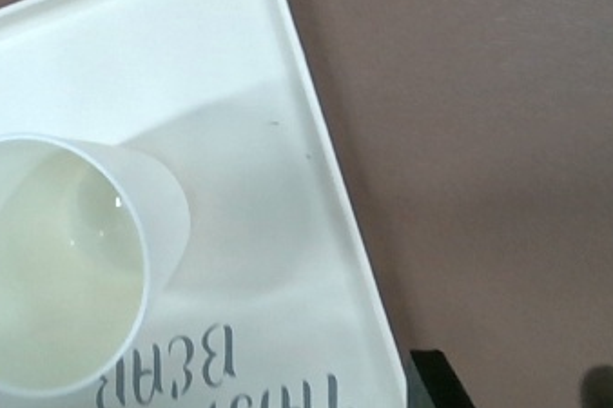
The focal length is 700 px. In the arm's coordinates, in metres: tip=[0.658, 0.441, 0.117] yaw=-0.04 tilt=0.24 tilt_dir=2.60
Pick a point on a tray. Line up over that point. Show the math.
Tray: at (254, 405)
Where the gripper would land: (277, 259)
Error right in the picture ≈ -0.011 m
Error up in the picture ≈ -0.058 m
Picture right, in the arm's axes = (cos(yaw), sin(yaw)) = (cos(-0.04), sin(-0.04)) = (0.999, -0.040)
Picture up, in the arm's axes = (-sin(yaw), cos(yaw)) = (0.040, 0.999)
Move = error right * picture right + error up * picture up = -0.011 * (0.999, -0.040) + (-0.058) * (0.040, 0.999) = (-0.013, -0.058) m
Target = tip + move = (0.658, 0.441) + (-0.013, -0.058) = (0.645, 0.383) m
Distance to move = sqrt((-0.013)^2 + (-0.058)^2) = 0.059 m
Already lined up (within 0.02 m)? 0.059 >= 0.02, so no
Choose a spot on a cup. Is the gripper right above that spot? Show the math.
Cup: at (49, 240)
Where the gripper would land: (277, 259)
Error right in the picture ≈ -0.090 m
Error up in the picture ≈ 0.007 m
Picture right, in the arm's axes = (cos(yaw), sin(yaw)) = (cos(-0.04), sin(-0.04)) = (0.999, -0.040)
Picture up, in the arm's axes = (-sin(yaw), cos(yaw)) = (0.040, 0.999)
Move = error right * picture right + error up * picture up = -0.090 * (0.999, -0.040) + 0.007 * (0.040, 0.999) = (-0.090, 0.011) m
Target = tip + move = (0.658, 0.441) + (-0.090, 0.011) = (0.568, 0.452) m
Distance to move = sqrt((-0.090)^2 + 0.011^2) = 0.091 m
Lined up (within 0.02 m)? 0.091 >= 0.02, so no
